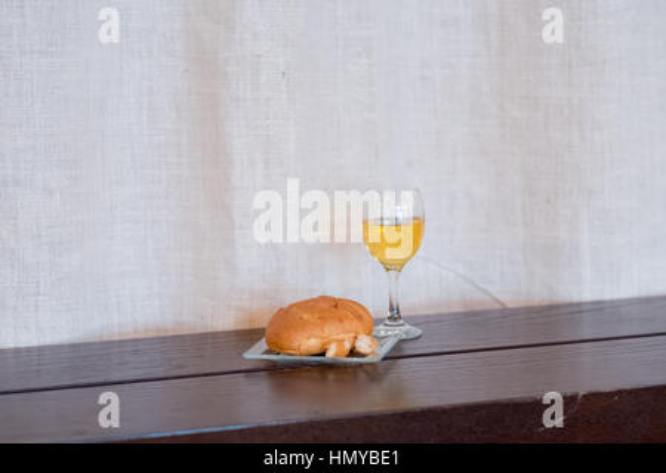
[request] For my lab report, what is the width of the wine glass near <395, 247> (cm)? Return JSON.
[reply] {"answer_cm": 5.8}
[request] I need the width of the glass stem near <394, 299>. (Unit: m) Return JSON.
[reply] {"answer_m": 0.008}
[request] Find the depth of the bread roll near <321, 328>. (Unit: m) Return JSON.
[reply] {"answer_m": 1.190}
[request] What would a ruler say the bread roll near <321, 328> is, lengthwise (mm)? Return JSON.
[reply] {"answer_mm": 108}
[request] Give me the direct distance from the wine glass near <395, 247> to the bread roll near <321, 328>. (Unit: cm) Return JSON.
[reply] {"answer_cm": 14.7}
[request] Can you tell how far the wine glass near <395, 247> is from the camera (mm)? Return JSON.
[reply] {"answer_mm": 1282}
